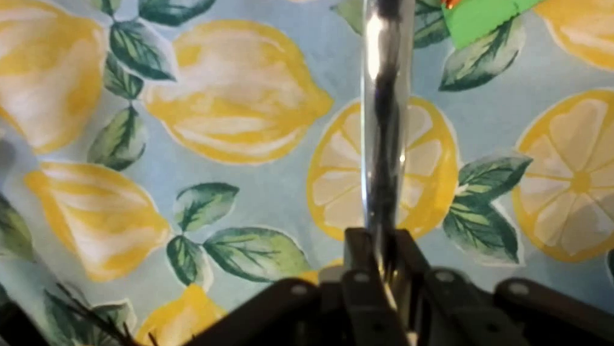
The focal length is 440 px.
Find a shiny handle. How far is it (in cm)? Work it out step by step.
Location: (385, 110)
Edges: (362, 126), (404, 129)
Span in pixels = √((404 - 362)² + (129 - 126)²) = 42 px
True span ≈ 1.5 cm
Depth = focal length × true span / span in pixels = 440 × 1.5 / 42 = 15.7 cm
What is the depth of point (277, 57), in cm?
20.5
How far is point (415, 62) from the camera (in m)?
0.200
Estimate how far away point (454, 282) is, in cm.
12.6
